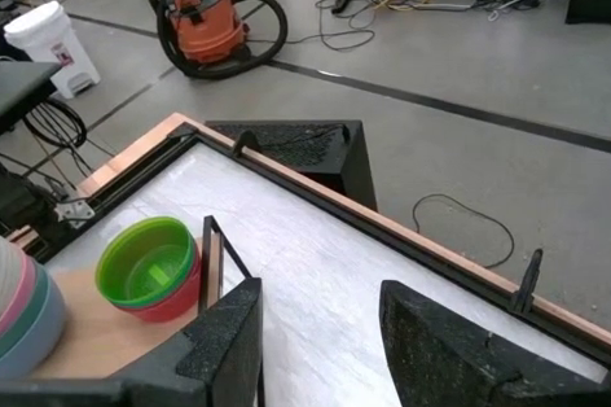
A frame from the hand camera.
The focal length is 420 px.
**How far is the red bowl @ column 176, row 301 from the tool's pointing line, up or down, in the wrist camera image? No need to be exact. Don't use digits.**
Down nineteen centimetres

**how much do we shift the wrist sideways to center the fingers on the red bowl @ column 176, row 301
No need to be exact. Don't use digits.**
Left thirteen centimetres

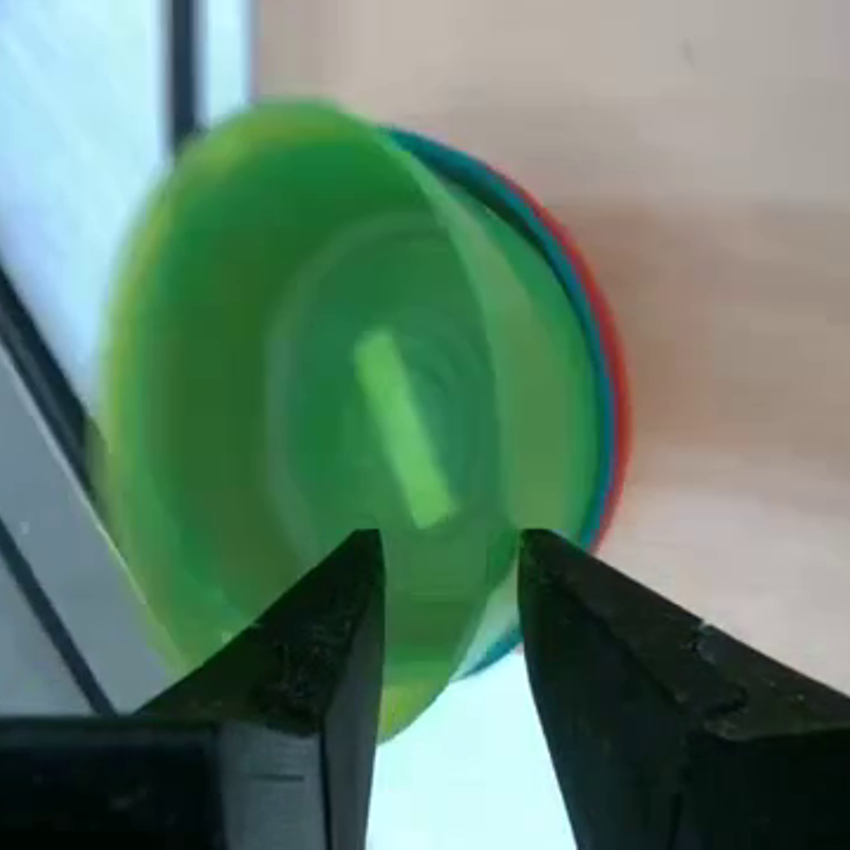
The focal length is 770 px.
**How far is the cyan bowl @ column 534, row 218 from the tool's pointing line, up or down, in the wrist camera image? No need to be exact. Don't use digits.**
Up four centimetres

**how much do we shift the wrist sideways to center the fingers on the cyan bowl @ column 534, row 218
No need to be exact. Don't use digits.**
Right two centimetres

